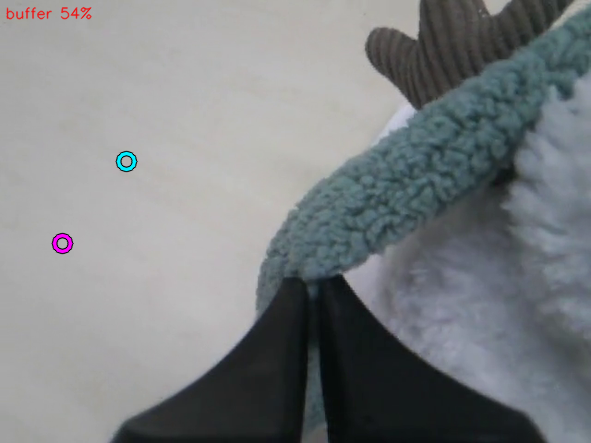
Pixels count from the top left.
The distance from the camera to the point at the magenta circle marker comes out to 27.6 centimeters.
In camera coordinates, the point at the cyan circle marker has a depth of 29.8 centimeters.
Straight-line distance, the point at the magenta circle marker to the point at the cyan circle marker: 6.3 centimeters.
